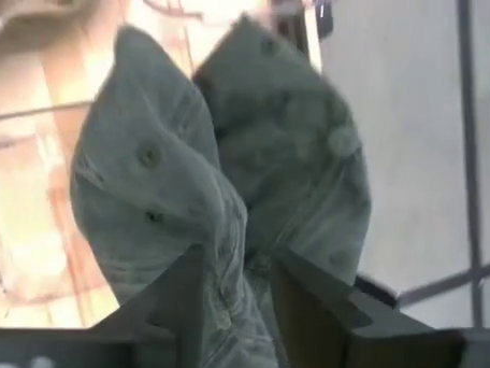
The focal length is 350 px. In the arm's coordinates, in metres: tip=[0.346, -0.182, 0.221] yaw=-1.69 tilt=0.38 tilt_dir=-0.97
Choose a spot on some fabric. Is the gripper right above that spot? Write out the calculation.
Fabric: at (168, 198)
Where the gripper would land: (227, 248)
Error right in the image ≈ -0.018 m
Error up in the image ≈ 0.016 m
Image right, in the arm's axes = (cos(yaw), sin(yaw)) = (cos(-1.69), sin(-1.69)) = (-0.119, -0.993)
Image up, in the arm's axes = (-sin(yaw), cos(yaw)) = (0.993, -0.119)
Move = error right * image right + error up * image up = -0.018 * (-0.119, -0.993) + 0.016 * (0.993, -0.119) = (0.018, 0.016) m
New position = tip + move = (0.346, -0.182) + (0.018, 0.016) = (0.364, -0.166) m
Length of the move = sqrt(0.018^2 + 0.016^2) = 0.024 m
Lined up (within 0.02 m)? 0.024 >= 0.02, so no
